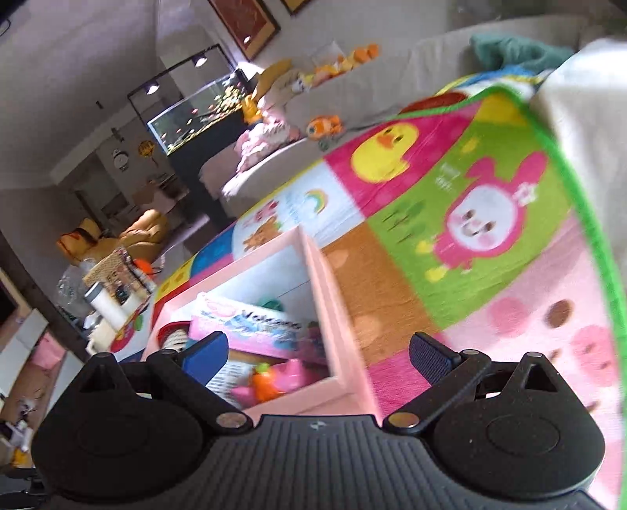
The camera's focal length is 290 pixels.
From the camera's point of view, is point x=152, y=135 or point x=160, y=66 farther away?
Point x=160, y=66.
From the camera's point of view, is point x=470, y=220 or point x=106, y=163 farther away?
Point x=106, y=163.
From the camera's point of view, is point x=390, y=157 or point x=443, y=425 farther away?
Point x=390, y=157.
